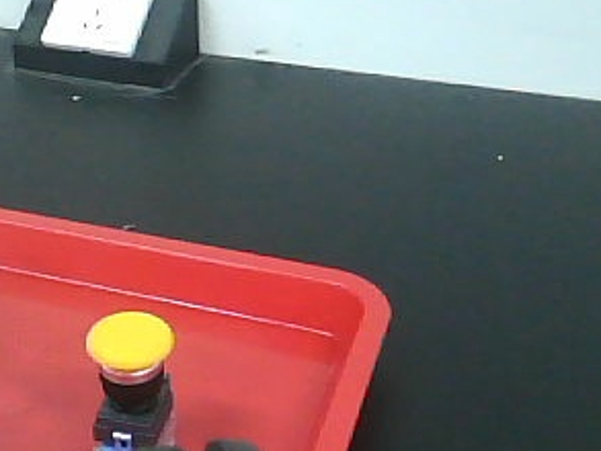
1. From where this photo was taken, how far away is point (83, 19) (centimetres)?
87.3cm
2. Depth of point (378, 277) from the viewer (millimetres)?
626mm
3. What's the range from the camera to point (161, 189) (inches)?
28.1in
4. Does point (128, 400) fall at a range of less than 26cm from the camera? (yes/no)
No
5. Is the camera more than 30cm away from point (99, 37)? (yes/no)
Yes
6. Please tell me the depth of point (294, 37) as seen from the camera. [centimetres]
90.6cm
